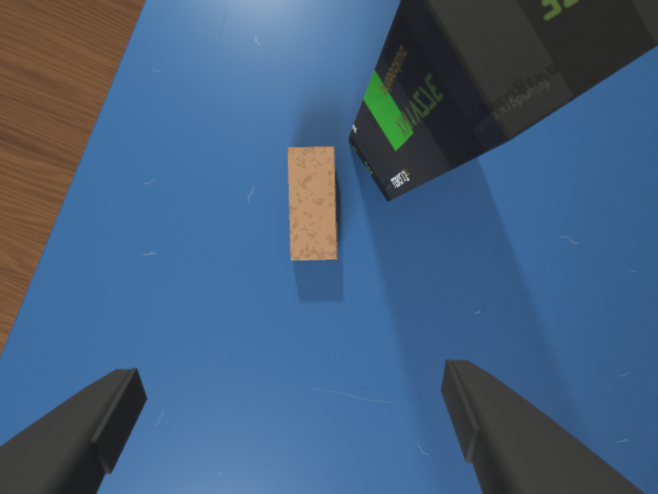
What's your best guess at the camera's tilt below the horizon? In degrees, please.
87
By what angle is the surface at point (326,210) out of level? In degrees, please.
0
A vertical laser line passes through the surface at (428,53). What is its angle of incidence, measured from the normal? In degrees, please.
90
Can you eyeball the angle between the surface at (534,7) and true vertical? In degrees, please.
90
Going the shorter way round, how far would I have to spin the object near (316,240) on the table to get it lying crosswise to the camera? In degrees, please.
88
